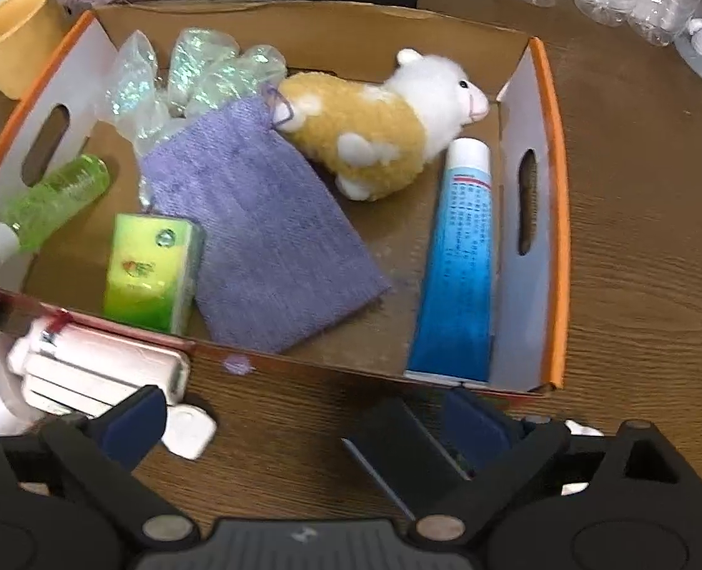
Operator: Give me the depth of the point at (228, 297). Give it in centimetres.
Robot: 25.3 centimetres
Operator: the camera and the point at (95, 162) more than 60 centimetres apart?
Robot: No
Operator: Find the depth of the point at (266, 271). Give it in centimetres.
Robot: 25.7 centimetres
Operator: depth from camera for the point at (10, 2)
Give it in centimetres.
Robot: 29.4 centimetres
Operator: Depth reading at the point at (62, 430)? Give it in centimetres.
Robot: 7.5 centimetres
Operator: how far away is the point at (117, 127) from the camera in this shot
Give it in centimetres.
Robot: 28.5 centimetres
